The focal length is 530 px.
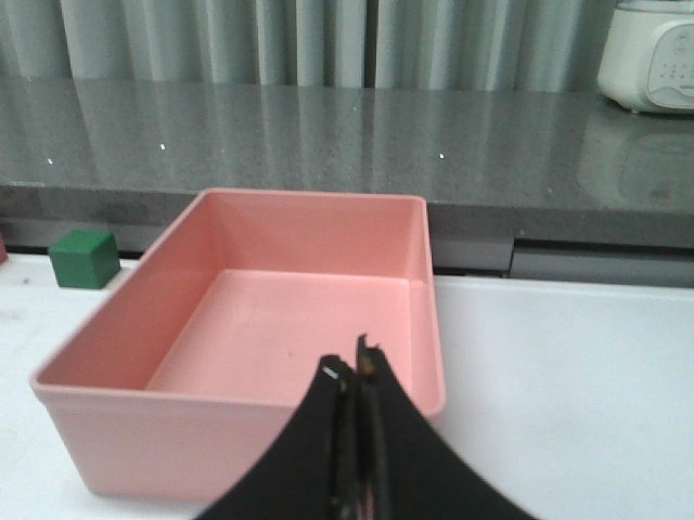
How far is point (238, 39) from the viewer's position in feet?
3.821

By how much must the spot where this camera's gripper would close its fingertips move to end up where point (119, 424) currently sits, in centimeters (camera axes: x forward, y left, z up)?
(19.8, 13.3, -7.1)

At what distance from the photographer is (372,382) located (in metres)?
0.097

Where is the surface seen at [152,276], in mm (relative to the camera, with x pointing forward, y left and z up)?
(453, 161, -25)

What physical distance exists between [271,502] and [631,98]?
3.347 feet

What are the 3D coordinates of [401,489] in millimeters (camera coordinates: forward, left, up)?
(67, -7, -30)

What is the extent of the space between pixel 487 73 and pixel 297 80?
40.9 centimetres

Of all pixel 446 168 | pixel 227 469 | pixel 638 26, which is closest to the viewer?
pixel 227 469

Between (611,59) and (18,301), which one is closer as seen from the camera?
(18,301)

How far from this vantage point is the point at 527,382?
46.4cm

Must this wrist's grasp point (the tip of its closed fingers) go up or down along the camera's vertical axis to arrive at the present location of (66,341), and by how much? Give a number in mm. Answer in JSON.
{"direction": "down", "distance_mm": 28}

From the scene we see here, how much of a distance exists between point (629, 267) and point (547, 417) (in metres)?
0.262

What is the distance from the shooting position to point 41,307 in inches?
22.01

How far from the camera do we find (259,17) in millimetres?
1119

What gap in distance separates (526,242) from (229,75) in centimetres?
83.1

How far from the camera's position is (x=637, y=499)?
362 mm

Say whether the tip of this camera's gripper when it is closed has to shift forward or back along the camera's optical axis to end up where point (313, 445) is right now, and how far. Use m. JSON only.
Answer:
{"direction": "back", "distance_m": 0.038}

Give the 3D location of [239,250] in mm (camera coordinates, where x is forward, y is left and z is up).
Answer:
(605, 118, -4)

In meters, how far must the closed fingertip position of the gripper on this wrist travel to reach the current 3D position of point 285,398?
0.335

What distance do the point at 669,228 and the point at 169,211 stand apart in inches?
21.30

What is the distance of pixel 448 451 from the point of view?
77 mm

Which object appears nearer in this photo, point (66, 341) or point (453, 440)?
point (66, 341)

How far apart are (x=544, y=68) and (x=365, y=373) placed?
3.822ft

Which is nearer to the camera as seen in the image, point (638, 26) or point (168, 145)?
point (168, 145)

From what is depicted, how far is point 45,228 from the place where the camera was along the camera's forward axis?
0.639 metres

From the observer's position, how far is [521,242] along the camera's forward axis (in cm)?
60.8

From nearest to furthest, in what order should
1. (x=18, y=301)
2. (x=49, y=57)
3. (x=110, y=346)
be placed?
(x=110, y=346), (x=18, y=301), (x=49, y=57)
